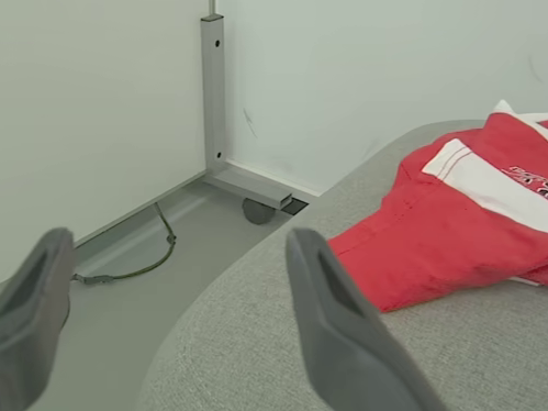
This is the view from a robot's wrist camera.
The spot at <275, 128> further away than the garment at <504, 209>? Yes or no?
Yes.

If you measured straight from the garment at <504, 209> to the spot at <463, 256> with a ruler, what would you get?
Straight line: 0.053 metres.

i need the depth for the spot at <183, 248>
Around 0.932 metres.

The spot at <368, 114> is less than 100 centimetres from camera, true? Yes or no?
Yes.

